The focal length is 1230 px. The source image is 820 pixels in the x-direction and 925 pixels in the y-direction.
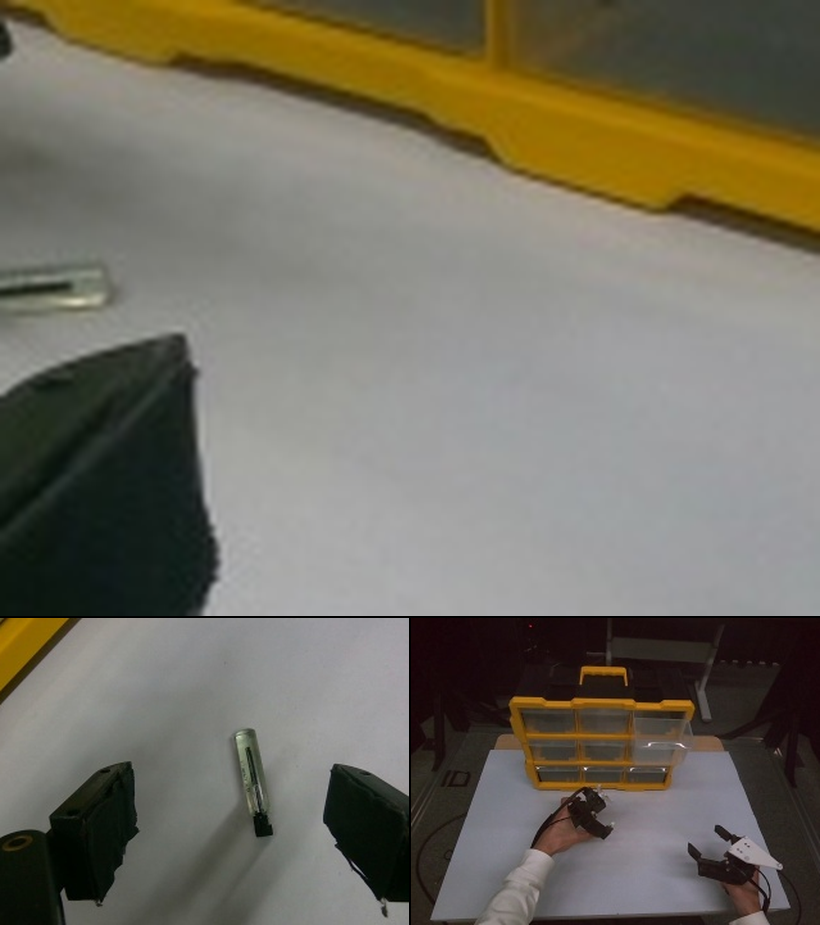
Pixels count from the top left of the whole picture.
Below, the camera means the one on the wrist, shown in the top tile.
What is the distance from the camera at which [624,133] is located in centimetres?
32.2

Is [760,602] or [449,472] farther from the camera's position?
[449,472]

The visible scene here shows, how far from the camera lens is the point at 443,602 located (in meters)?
0.217

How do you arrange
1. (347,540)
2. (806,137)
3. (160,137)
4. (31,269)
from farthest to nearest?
(160,137), (31,269), (806,137), (347,540)

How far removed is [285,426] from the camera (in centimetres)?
26.3

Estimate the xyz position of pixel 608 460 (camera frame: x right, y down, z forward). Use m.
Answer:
(0.040, 0.031, 0.245)

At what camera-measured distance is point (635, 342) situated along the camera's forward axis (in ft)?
0.911

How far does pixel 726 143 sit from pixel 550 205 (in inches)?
2.06

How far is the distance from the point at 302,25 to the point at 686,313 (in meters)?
0.169

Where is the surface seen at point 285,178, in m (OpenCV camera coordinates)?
(-0.034, -0.037, 0.357)

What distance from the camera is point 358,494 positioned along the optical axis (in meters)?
0.243

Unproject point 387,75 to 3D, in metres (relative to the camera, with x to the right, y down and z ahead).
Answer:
(-0.005, -0.069, 0.373)

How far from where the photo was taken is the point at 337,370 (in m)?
0.278

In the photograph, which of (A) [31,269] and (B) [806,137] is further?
(A) [31,269]

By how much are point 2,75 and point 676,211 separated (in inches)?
9.25

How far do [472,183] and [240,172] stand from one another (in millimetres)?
67

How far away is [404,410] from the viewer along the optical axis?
0.265 m

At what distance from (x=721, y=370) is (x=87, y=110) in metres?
0.230

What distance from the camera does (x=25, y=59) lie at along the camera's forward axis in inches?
17.49

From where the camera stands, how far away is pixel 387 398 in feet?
0.878

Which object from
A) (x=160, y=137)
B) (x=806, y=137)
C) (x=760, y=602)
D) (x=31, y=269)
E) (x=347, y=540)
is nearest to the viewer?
(x=760, y=602)

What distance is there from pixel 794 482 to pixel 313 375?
0.107 m

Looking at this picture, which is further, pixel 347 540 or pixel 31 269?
pixel 31 269
